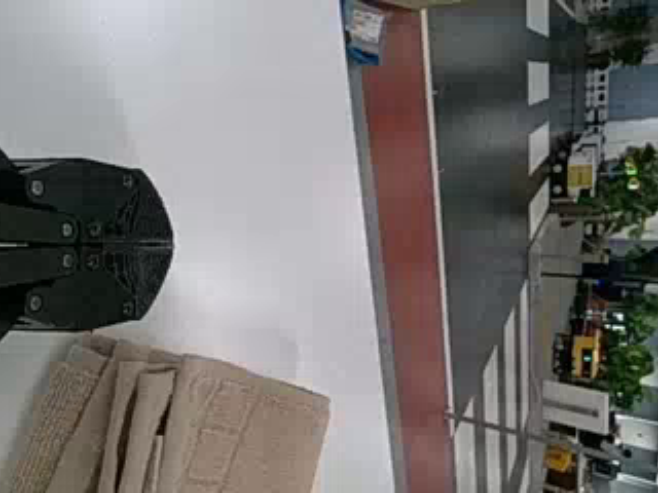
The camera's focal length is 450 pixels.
1. How far is the spot at (424,294) from where the picture was taken (cm)? A rough figure will do. Write numbers in words.
Two hundred ninety-nine centimetres
2. The spot at (44,74) to the spot at (578,467), how far (cm)? A rough figure will do. Write numbers in words.
Nine hundred seventy-seven centimetres
3. From where the camera sits, does the spot at (558,208) lie nearer than the spot at (286,288)? Answer yes or no.
No
4. From where the camera stands, is the spot at (44,74) or the spot at (578,467) closer?
The spot at (44,74)
